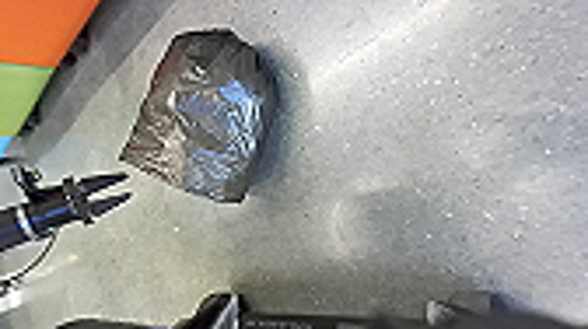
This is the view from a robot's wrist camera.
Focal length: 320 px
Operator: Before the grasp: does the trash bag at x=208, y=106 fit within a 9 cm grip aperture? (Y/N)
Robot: N
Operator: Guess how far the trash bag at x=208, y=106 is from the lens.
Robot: About 0.584 m from the camera.
